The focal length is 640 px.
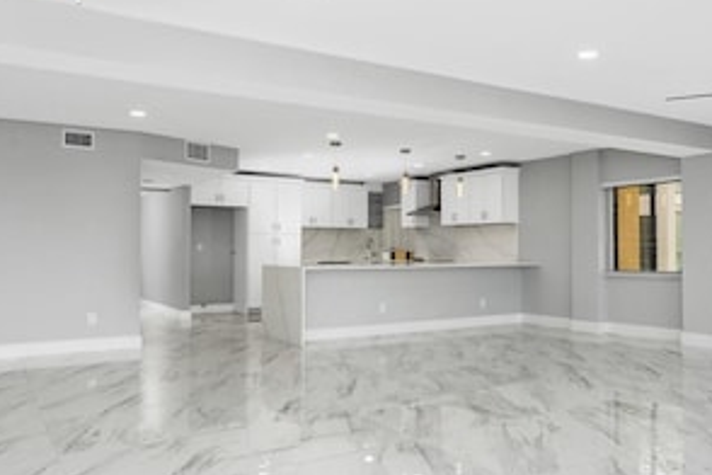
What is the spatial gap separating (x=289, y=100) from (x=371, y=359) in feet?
9.82

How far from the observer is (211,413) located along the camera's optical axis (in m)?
4.67

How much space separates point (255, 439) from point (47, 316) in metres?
4.39

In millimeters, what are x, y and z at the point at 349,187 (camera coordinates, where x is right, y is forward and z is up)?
(5, 12218, 922)

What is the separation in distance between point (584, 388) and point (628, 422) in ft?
3.47

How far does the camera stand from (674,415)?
13.6 feet

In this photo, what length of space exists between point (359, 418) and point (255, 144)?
4996mm

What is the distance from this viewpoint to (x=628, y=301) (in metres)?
8.28

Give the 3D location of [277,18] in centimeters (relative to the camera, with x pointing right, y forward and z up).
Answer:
(-45, 415, 136)

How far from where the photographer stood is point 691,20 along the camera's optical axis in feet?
12.3

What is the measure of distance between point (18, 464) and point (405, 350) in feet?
14.2

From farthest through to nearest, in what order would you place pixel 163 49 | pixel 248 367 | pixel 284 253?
1. pixel 284 253
2. pixel 248 367
3. pixel 163 49

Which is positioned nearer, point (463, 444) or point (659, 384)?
point (463, 444)

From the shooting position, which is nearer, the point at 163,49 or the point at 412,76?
the point at 163,49

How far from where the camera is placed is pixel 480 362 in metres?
6.43

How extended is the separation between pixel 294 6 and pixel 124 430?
2.84 m

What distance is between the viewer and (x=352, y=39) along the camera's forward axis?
4.47 meters

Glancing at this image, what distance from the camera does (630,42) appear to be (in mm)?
4233

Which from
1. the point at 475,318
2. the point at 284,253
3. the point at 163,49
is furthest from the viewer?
the point at 284,253

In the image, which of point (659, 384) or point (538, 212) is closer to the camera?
point (659, 384)

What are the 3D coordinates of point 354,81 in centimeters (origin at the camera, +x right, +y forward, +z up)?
(4, 491, 117)

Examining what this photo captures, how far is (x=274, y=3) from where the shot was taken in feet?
12.8

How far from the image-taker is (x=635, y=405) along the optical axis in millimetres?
4447
